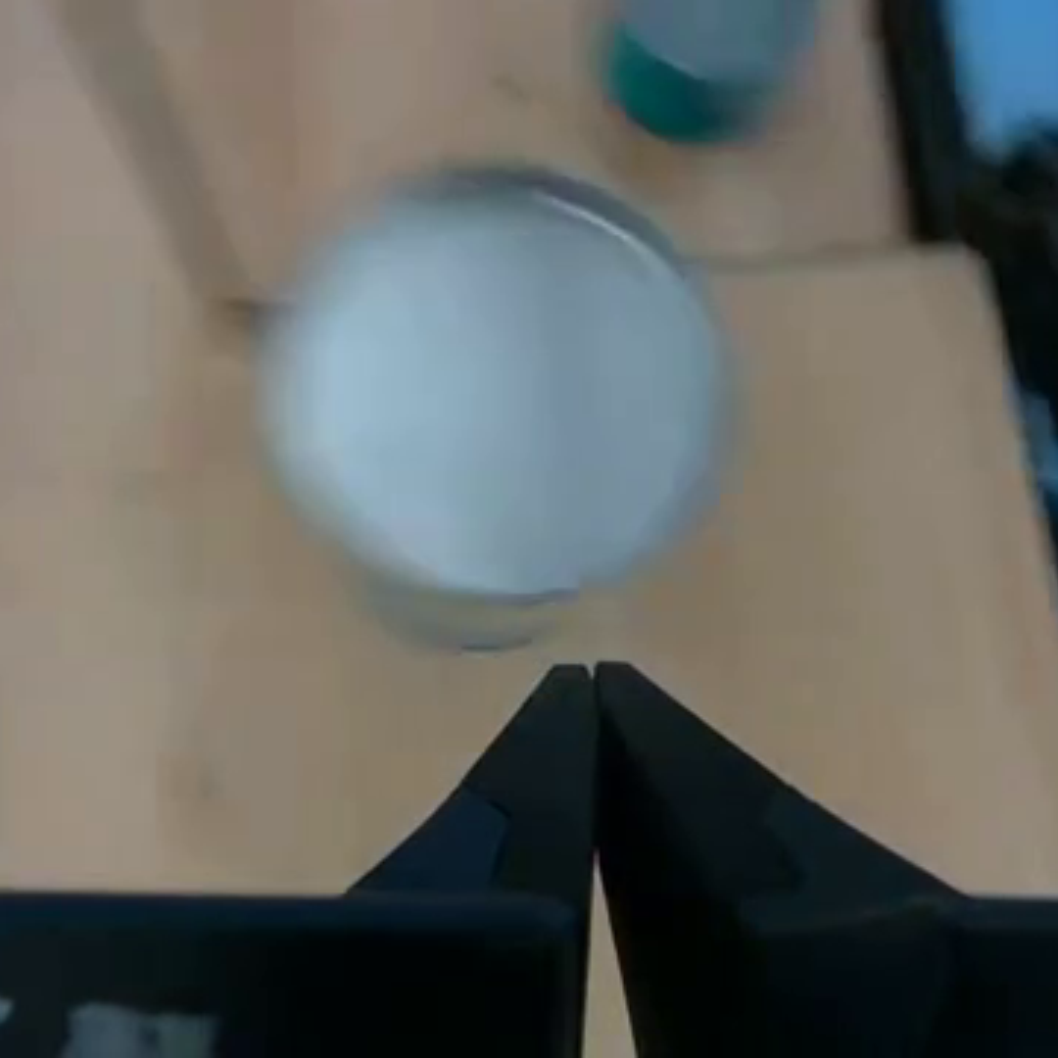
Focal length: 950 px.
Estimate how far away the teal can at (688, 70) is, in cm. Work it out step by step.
True size: about 5.8 cm
Endpoints: (606, 70), (792, 70)
Size in the image = 792 - 606 = 186 px
Depth = focal length * true size / size in the image = 950 * 5.8 / 186 = 29.6 cm
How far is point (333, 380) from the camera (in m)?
0.141
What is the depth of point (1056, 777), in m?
0.238
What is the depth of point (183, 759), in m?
0.264
